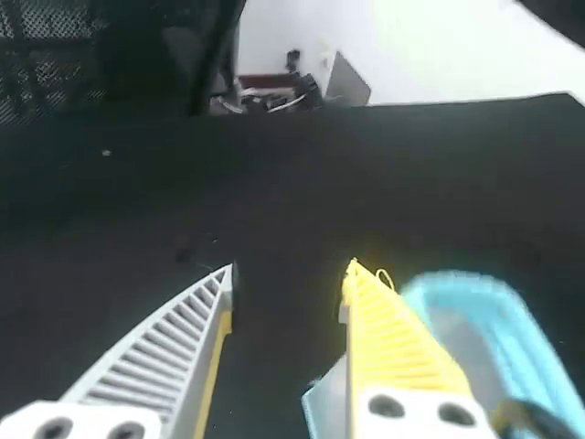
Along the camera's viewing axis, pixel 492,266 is 43.0 cm out.
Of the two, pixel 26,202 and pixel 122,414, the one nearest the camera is pixel 122,414.
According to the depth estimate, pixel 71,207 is 44.0 cm from the camera.
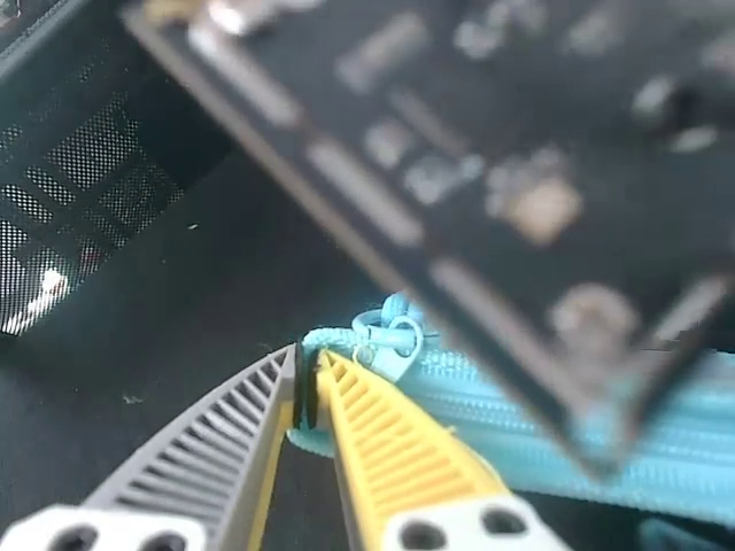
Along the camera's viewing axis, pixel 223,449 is 8.9 cm out.
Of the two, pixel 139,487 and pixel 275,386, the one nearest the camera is pixel 139,487.
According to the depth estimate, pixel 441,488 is 7.9 cm from the camera.
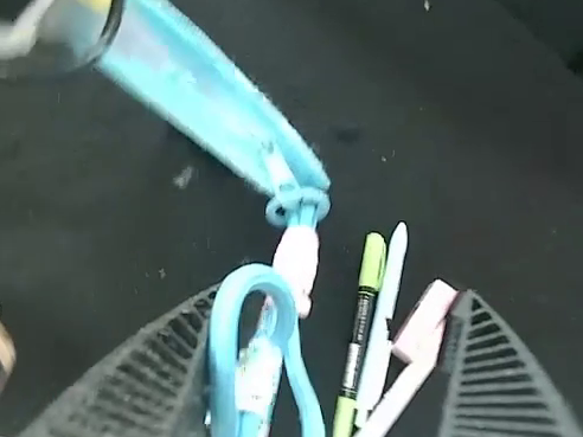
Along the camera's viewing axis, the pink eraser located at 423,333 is 36.7 cm out.
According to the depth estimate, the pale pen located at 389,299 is 36.9 cm from the camera.
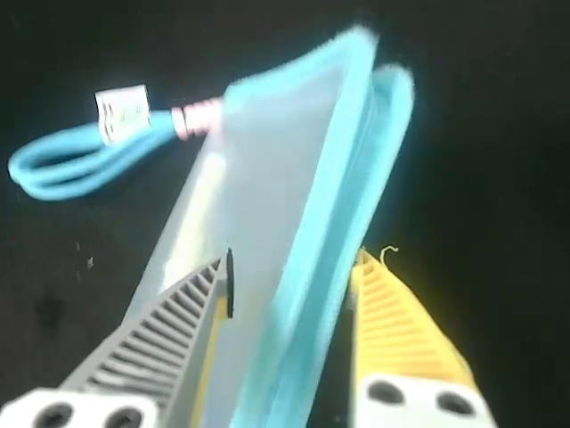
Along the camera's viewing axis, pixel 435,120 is 23.4 cm out.
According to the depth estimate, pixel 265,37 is 25.6 cm from the camera.
